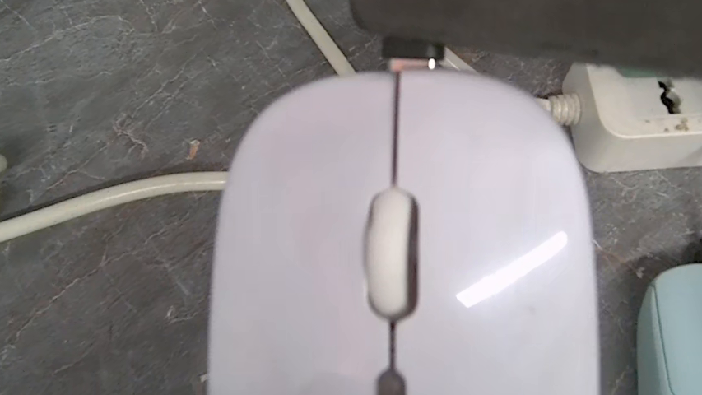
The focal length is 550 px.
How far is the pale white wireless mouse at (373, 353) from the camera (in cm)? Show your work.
True size ≈ 5.4 cm
Edge pixels: (206, 353), (599, 353)
Size in pixels = 599 - 206 = 393 px
Depth = focal length × true size / size in pixels = 550 × 5.4 / 393 = 7.6 cm
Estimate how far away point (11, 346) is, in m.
0.21
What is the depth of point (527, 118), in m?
0.08
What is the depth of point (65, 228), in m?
0.23
